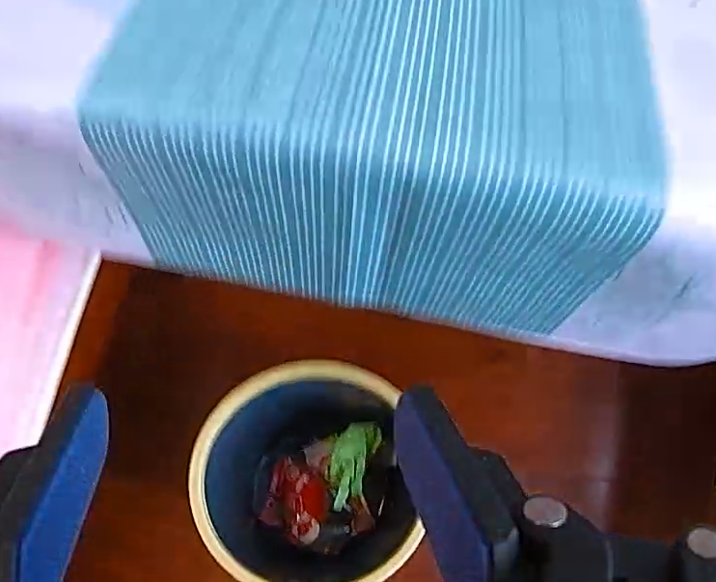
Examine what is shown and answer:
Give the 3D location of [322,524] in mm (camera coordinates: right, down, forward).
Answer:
(-35, 293, 700)

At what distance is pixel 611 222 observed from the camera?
0.198 m

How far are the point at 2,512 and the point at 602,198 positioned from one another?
0.639 ft

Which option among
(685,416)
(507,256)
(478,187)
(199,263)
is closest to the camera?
(478,187)

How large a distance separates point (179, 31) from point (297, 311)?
0.656m

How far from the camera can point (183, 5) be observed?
22.1 cm

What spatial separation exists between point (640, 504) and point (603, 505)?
0.064 meters

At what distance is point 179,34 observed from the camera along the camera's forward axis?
215mm

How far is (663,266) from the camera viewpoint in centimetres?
21.5

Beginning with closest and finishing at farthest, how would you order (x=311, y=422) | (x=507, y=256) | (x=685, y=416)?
1. (x=507, y=256)
2. (x=311, y=422)
3. (x=685, y=416)

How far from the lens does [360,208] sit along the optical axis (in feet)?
0.727

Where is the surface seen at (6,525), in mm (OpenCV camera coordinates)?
(-49, 35, 69)

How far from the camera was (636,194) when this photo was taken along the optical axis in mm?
193

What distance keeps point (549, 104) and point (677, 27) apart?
0.094 m

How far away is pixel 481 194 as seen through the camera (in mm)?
198

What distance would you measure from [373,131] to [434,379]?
662 millimetres

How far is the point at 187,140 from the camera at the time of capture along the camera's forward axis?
0.663 feet

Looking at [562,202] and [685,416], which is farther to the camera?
[685,416]

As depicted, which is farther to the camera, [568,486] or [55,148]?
[568,486]

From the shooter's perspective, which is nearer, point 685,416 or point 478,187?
point 478,187

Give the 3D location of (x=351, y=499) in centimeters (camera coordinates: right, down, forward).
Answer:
(-0.1, 23.8, 64.7)

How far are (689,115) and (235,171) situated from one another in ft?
0.605

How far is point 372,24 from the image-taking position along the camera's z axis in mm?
217
